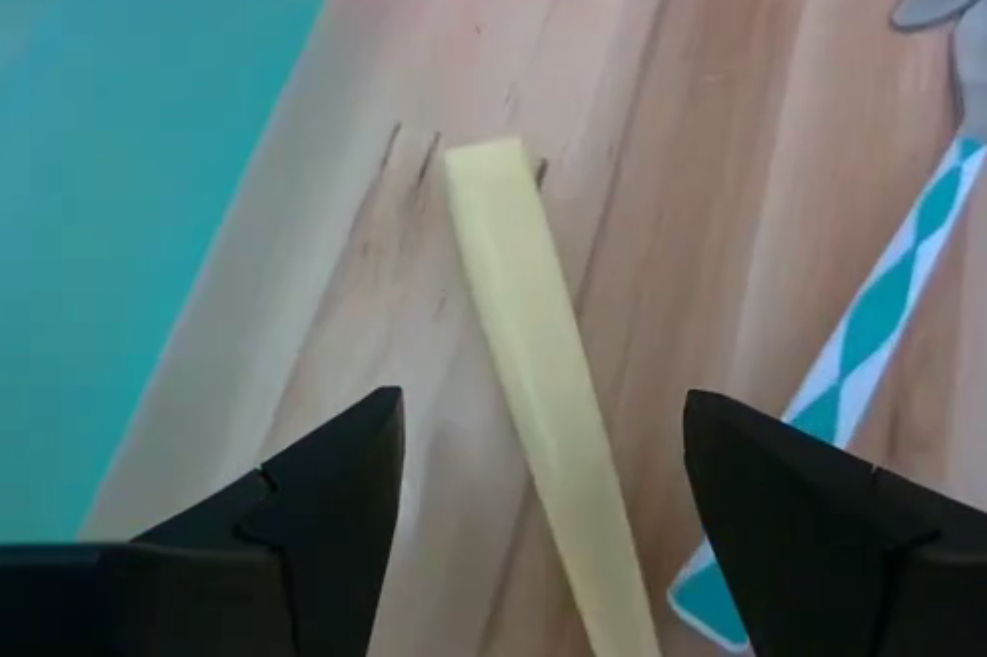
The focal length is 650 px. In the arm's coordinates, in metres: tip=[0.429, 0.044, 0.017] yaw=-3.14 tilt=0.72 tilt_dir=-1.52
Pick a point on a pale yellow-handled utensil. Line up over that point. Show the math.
Pale yellow-handled utensil: pixel (498, 214)
Going straight down, the gripper lands at: (541, 429)
Gap right in the image ≈ -0.008 m
Gap up in the image ≈ 0.044 m
Image right, in the arm's axes = (cos(yaw), sin(yaw)) = (cos(-3.14), sin(-3.14)) = (-1.000, -0.002)
Image up, in the arm's axes = (-sin(yaw), cos(yaw)) = (0.002, -1.000)
Move = gap right × image right + gap up × image up = -0.008 × (-1.000, -0.002) + 0.044 × (0.002, -1.000) = (0.008, -0.044) m
New position = tip + move = (0.429, 0.044) + (0.008, -0.044) = (0.437, 0.000) m
Length of the move = √(0.008² + (-0.044)²) = 0.045 m
Lined up before the move (within 0.02 m)? 0.045 ≥ 0.02, so no
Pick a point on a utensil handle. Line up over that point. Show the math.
Utensil handle: pixel (826, 410)
Going straight down, the gripper lands at: (541, 429)
Gap right in the image ≈ 0.054 m
Gap up in the image ≈ 0.003 m
Image right, in the arm's axes = (cos(yaw), sin(yaw)) = (cos(-3.14), sin(-3.14)) = (-1.000, -0.002)
Image up, in the arm's axes = (-sin(yaw), cos(yaw)) = (0.002, -1.000)
Move = gap right × image right + gap up × image up = 0.054 × (-1.000, -0.002) + 0.003 × (0.002, -1.000) = (-0.054, -0.003) m
New position = tip + move = (0.429, 0.044) + (-0.054, -0.003) = (0.375, 0.041) m
Length of the move = √((-0.054)² + (-0.003)²) = 0.054 m
Lined up before the move (within 0.02 m)? 0.054 ≥ 0.02, so no
